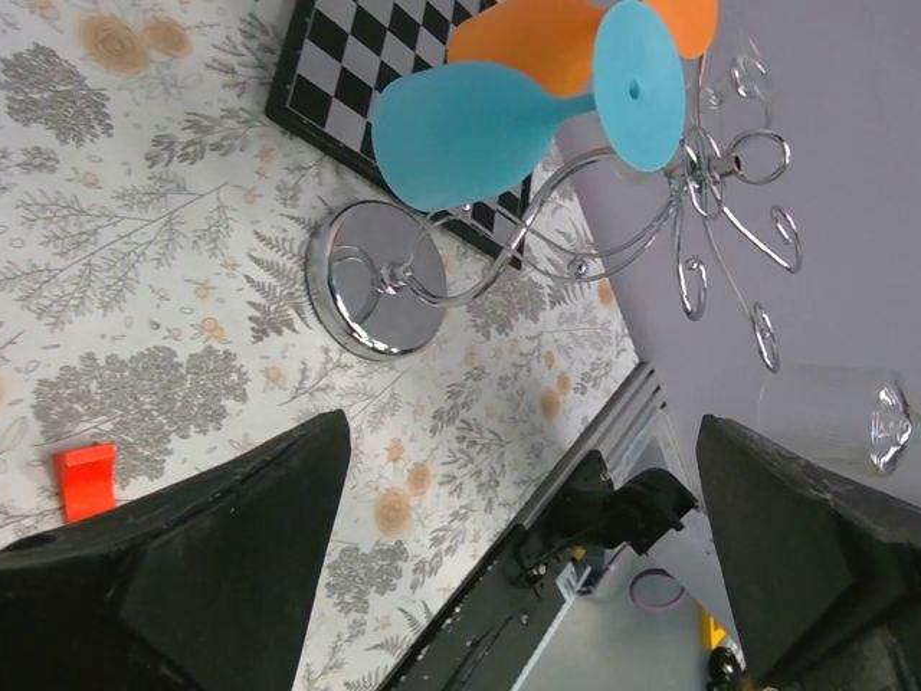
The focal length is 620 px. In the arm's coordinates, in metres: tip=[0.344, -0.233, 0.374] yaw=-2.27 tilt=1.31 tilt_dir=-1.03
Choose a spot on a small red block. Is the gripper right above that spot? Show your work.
Small red block: at (82, 464)
Spot straight below the gripper: (69, 483)
Gap right in the picture ≈ 0.002 m
Gap up in the picture ≈ 0.011 m
Picture right, in the arm's axes = (cos(yaw), sin(yaw)) = (cos(-2.27), sin(-2.27)) = (-0.644, -0.765)
Picture up, in the arm's axes = (-sin(yaw), cos(yaw)) = (0.765, -0.644)
Move = gap right × picture right + gap up × picture up = 0.002 × (-0.644, -0.765) + 0.011 × (0.765, -0.644) = (0.007, -0.009) m
New position = tip + move = (0.344, -0.233) + (0.007, -0.009) = (0.351, -0.242) m
Length of the move = √(0.007² + (-0.009)²) = 0.011 m
Lined up (within 0.02 m)? 0.011 < 0.02, so yes
